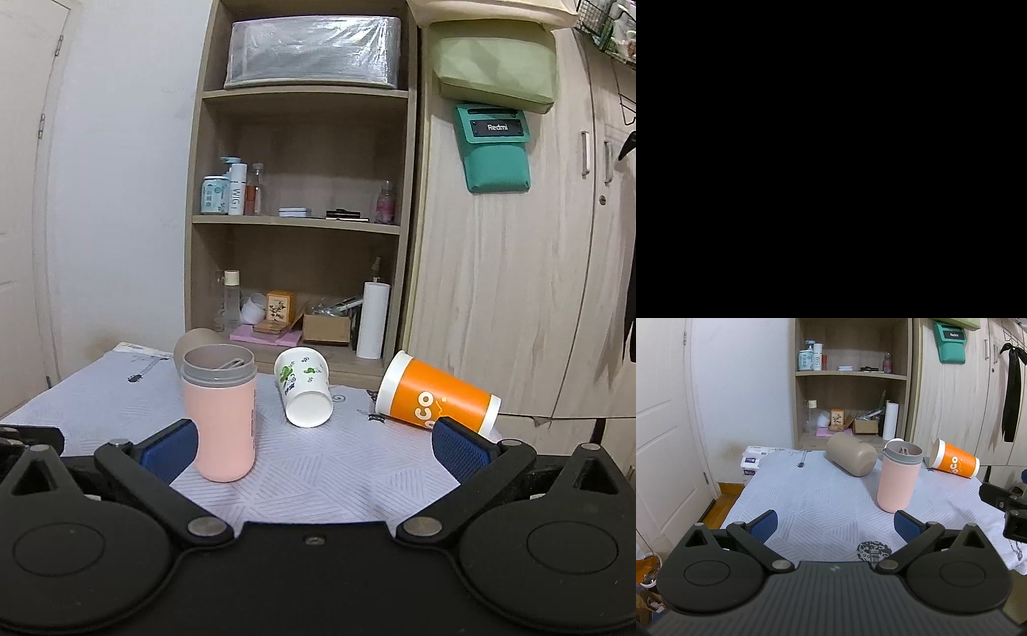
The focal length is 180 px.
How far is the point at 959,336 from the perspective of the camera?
0.43 metres

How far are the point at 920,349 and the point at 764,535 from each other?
2.504 feet

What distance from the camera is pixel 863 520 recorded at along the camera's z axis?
28.7cm

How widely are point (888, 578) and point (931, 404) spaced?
754mm

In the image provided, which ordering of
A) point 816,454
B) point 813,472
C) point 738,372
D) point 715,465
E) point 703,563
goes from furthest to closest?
point 715,465 > point 738,372 > point 816,454 > point 813,472 > point 703,563

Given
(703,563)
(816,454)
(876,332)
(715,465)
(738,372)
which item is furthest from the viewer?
(715,465)

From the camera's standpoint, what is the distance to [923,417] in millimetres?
661

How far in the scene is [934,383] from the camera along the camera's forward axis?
0.58m

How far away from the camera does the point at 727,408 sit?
106.2 cm

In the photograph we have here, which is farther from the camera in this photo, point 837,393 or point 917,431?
point 837,393

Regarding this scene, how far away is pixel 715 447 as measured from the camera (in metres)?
1.21

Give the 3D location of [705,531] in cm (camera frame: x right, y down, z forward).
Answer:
(-6.6, 3.3, 7.3)

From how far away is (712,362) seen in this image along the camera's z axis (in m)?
0.88

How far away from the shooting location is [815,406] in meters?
0.86

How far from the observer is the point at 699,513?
1111 mm

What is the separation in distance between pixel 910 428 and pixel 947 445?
34.7 cm

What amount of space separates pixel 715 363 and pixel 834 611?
4.587ft

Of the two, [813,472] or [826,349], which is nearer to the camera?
[813,472]

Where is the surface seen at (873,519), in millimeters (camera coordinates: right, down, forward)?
(66, 84, 290)

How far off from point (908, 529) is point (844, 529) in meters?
0.16

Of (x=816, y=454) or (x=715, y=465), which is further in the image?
(x=715, y=465)

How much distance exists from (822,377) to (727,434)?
2.631ft

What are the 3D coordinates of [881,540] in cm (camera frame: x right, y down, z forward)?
(7.2, 10.7, 24.9)
